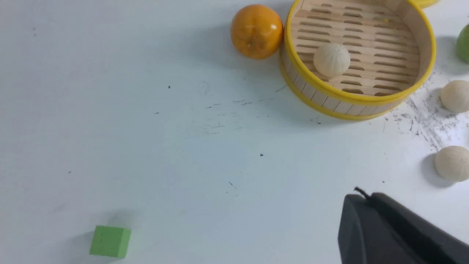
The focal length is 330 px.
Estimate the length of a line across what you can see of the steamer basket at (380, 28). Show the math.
Real size ≈ 21.9 cm
Edge pixels: (280, 60), (434, 60)
Apparent size = 434 - 280 = 154 px
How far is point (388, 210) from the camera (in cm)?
10.2
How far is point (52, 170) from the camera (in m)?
0.465
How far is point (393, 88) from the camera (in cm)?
50.1
